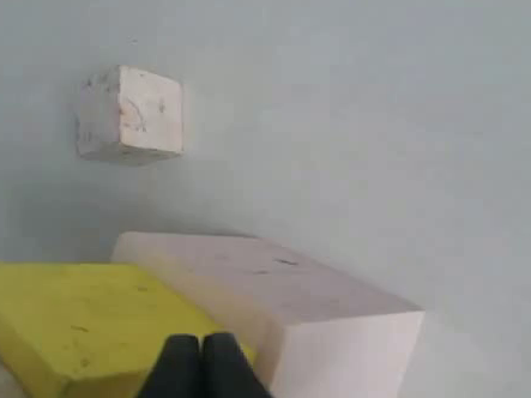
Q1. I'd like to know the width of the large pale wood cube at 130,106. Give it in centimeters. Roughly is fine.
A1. 5

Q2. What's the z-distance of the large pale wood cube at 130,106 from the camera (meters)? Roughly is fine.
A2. 0.29

